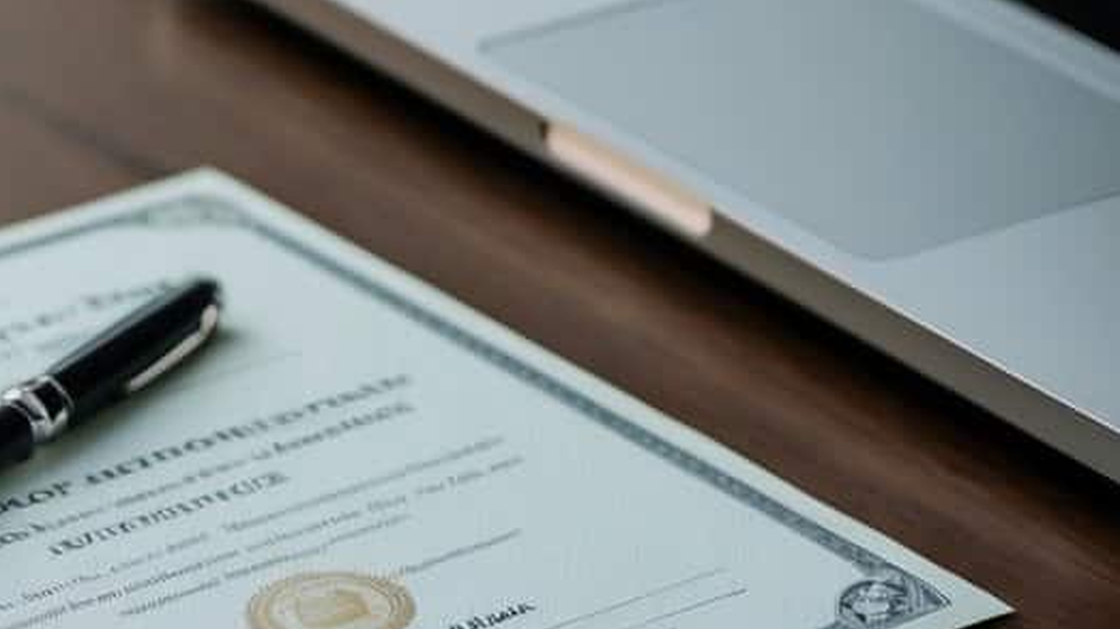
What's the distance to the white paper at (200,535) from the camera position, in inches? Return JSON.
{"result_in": 34.2}

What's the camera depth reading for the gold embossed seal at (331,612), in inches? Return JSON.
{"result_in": 33.3}

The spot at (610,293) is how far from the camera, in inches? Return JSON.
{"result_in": 37.9}

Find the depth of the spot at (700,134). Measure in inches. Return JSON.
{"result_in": 38.7}

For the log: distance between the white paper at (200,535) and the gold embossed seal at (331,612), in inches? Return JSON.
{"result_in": 1.4}

